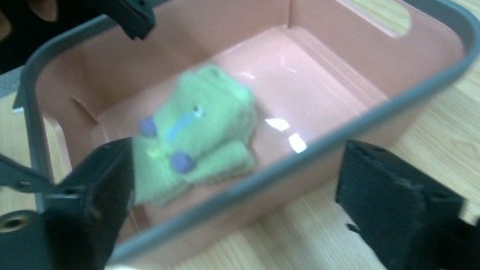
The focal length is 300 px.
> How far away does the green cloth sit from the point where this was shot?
0.211 m
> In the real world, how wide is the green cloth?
0.093 m
